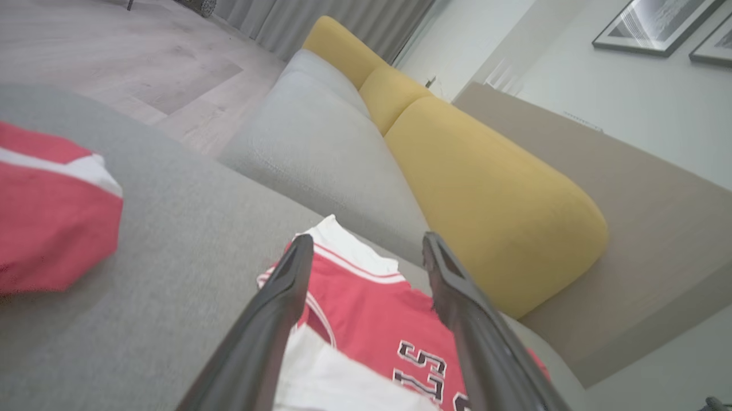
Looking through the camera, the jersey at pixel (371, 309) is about 30.0 cm away.
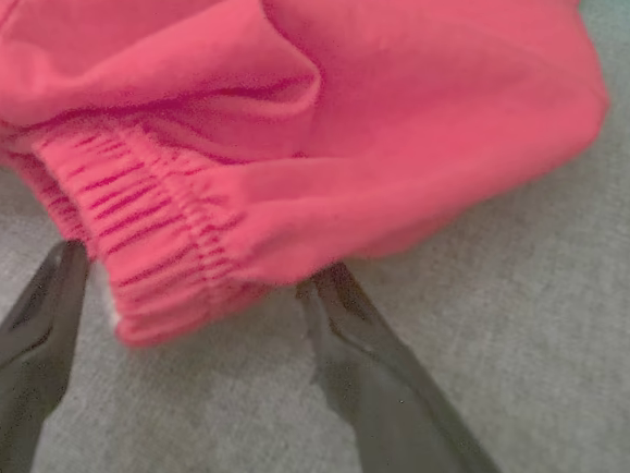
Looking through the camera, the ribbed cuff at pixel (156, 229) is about 9.0 cm away.
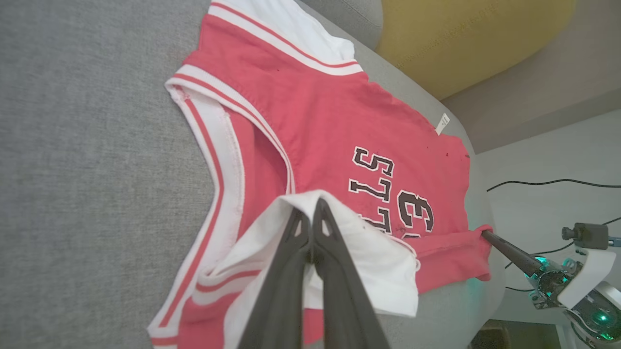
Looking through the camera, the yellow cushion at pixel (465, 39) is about 50.4 cm away.
